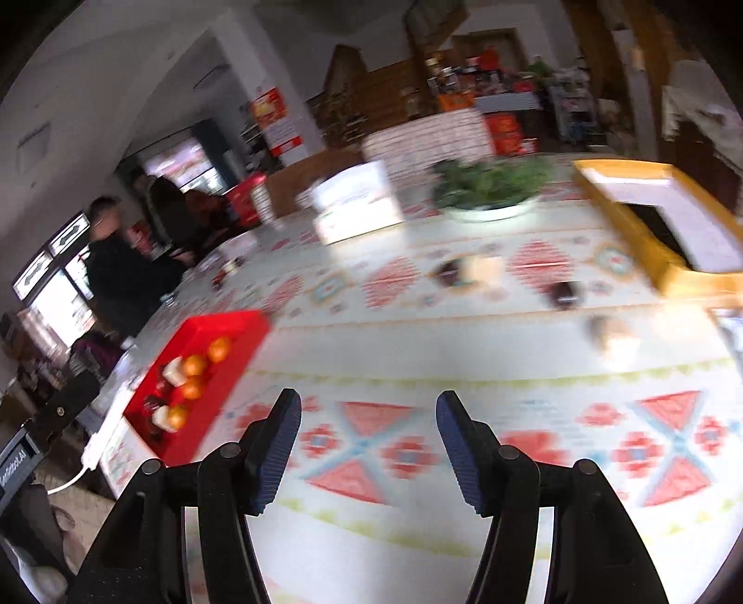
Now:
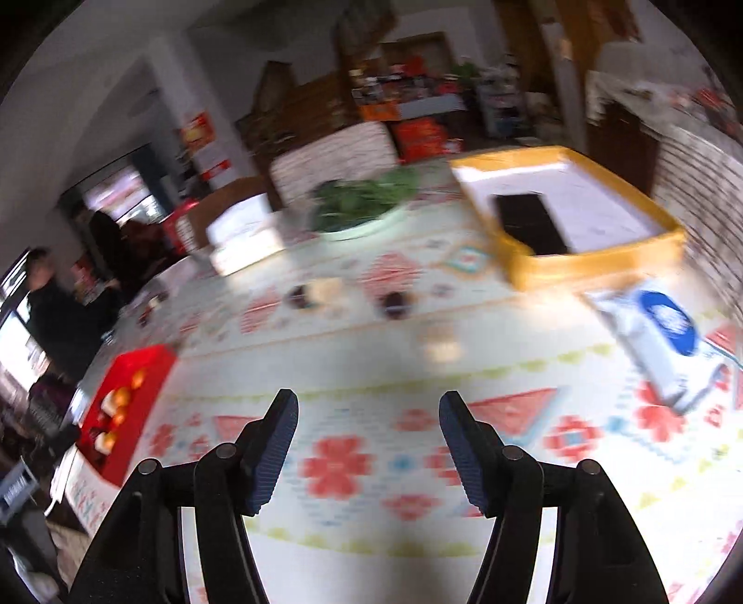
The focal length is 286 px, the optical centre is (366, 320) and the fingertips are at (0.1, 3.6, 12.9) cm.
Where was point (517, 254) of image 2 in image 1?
[669, 264]
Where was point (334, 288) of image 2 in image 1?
[490, 268]
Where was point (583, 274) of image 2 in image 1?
[709, 292]
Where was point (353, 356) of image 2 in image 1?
[525, 344]
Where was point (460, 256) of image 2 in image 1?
[606, 256]
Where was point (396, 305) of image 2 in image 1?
[568, 295]
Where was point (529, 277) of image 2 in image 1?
[675, 287]
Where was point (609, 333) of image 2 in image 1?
[726, 348]
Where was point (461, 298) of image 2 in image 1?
[619, 297]
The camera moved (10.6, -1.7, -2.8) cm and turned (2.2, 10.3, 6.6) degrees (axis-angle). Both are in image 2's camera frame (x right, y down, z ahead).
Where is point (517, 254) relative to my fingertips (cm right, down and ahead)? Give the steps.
In image 1: (669, 264)
Lens distortion: too large to triangulate
Depth by eye: about 20.5 cm
Right of the camera: about 12.2 cm
Down from the camera: about -5.4 cm
From the fingertips = (right, down, depth) - fingertips = (12.2, -5.4, 20.5) - (0.1, 3.6, 12.9) = (12.1, -9.0, 7.6) cm
Would closing now pinch that exact spot? no
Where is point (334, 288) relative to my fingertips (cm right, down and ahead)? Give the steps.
In image 1: (490, 268)
Lens distortion: too large to triangulate
Depth by eye: about 31.1 cm
Right of the camera: about -3.6 cm
Down from the camera: about -3.6 cm
From the fingertips = (right, down, depth) - fingertips = (-3.6, -3.6, 31.1) - (0.1, 3.6, 12.9) = (-3.7, -7.2, 18.2) cm
Would closing now pinch that exact spot? no
